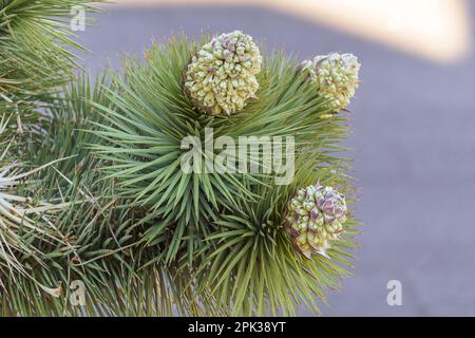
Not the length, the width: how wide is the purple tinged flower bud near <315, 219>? About 11.0 cm
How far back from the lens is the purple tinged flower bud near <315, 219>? About 177.3 cm
